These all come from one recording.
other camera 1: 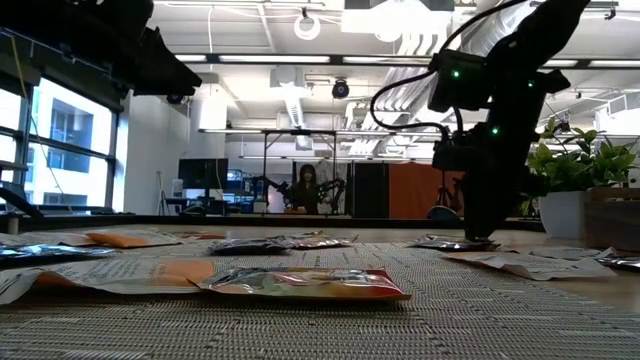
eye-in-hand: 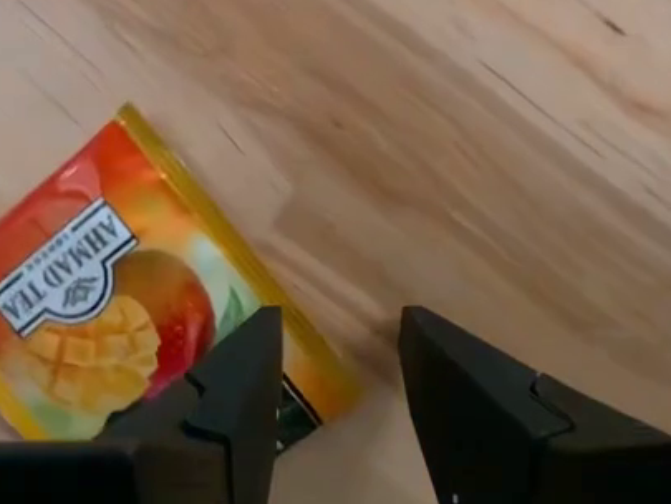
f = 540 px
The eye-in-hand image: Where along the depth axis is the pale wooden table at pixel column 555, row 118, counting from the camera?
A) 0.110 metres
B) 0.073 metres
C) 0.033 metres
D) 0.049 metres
A
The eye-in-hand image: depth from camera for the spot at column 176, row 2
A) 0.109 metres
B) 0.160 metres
A
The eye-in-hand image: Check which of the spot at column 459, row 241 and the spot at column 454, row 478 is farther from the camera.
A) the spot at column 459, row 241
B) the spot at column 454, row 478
A
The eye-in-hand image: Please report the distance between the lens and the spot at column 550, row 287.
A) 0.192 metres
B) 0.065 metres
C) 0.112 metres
C
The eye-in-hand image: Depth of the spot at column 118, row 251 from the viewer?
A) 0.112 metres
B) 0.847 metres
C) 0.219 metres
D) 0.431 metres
A
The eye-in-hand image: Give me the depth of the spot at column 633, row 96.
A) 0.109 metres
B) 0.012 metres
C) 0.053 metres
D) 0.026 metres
A
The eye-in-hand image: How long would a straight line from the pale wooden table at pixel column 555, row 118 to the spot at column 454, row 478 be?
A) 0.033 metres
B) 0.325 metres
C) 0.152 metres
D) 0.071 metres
D
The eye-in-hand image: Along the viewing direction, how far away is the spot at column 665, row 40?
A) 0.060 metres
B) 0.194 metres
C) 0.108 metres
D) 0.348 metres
C
